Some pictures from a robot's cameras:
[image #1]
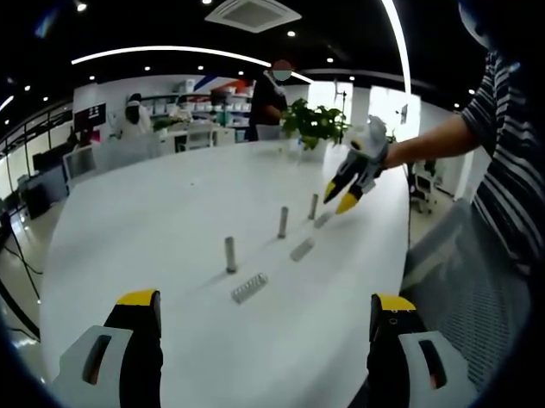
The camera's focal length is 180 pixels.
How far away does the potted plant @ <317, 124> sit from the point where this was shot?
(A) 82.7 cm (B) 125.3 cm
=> A
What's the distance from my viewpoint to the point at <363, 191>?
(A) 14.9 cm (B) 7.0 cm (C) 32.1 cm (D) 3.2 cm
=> C
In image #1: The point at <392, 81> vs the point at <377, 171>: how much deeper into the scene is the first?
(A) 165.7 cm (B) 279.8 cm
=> B
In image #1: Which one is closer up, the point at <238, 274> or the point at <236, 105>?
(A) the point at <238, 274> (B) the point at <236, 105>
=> A
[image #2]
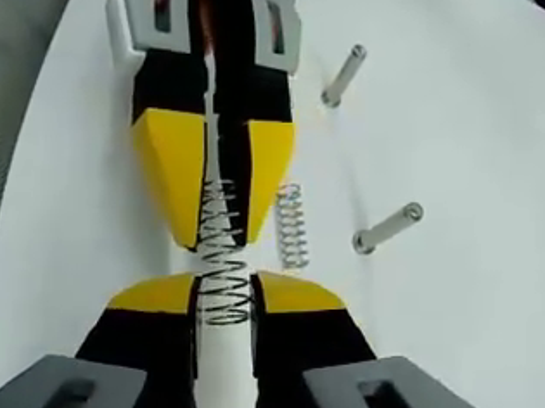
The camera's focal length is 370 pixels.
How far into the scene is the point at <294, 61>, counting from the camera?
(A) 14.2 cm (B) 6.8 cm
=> A
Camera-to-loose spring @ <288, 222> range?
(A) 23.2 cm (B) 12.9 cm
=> A
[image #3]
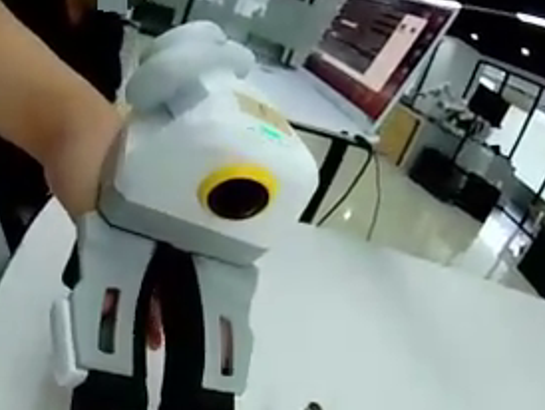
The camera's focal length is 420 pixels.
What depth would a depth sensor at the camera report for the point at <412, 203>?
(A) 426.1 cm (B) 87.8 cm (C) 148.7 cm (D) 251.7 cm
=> A
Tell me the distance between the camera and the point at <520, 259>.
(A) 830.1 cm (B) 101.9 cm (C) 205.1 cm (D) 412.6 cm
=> D
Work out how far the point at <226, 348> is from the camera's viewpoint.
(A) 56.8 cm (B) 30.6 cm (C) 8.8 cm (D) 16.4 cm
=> D
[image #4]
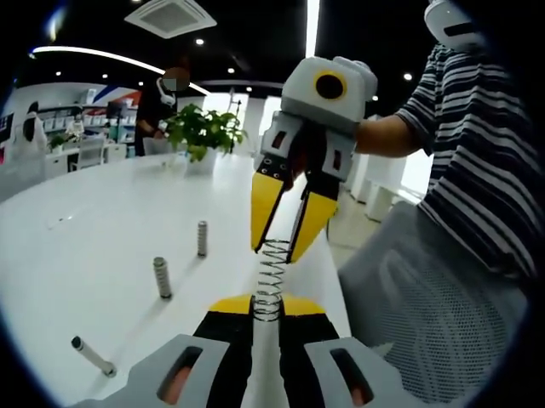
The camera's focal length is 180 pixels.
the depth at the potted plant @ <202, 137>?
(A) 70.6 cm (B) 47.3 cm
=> A
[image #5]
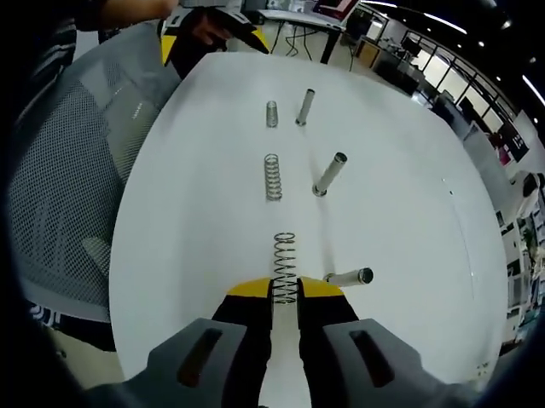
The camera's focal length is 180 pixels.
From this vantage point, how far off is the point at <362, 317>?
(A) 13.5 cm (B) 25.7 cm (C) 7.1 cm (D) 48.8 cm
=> A
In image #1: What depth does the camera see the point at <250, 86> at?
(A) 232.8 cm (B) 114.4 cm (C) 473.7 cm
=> C
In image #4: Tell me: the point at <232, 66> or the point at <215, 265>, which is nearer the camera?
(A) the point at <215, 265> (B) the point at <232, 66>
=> A
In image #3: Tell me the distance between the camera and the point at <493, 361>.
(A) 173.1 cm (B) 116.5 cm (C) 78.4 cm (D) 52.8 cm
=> D
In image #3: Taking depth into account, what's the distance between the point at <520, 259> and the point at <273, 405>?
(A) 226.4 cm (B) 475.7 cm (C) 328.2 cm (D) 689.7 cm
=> B
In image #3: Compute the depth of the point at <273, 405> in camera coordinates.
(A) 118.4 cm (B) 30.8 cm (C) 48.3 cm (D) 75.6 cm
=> B
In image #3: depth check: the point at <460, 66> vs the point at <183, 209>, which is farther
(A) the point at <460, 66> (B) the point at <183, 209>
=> A
